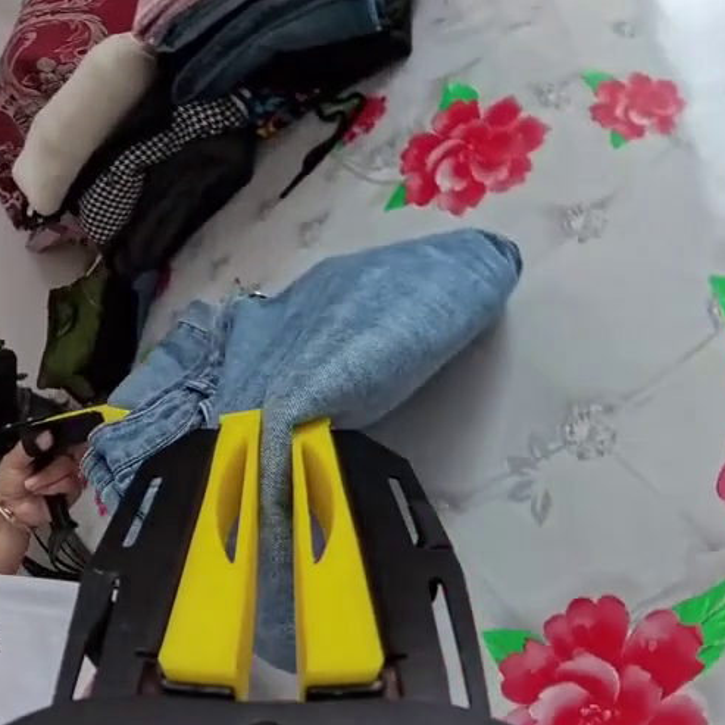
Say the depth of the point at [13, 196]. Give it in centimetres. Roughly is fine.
About 129 cm from the camera.
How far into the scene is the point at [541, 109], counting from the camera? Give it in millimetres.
It's 431 mm away.
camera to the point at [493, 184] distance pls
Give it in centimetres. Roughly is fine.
It's about 45 cm away.
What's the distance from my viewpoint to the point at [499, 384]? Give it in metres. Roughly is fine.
Close to 0.38 m.
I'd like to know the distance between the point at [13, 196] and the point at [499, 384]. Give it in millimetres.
Best guess: 1980 mm.
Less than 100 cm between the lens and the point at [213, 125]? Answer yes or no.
Yes
